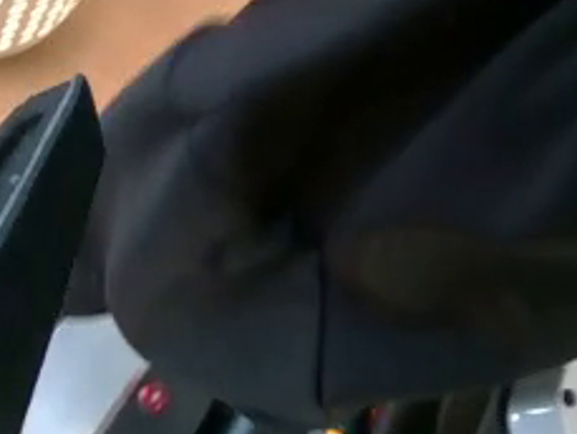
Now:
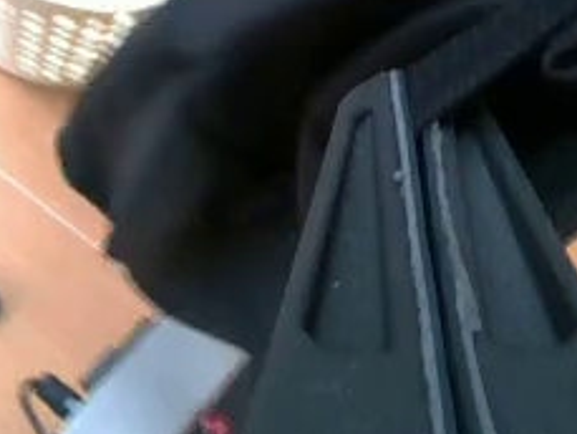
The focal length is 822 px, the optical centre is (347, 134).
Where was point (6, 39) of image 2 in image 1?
out of view
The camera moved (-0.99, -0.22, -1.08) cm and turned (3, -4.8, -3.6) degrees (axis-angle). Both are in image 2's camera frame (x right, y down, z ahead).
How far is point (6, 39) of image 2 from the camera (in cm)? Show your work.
Same point in image 1: out of view, so can't triangulate
Depth by eye ≈ 105.7 cm
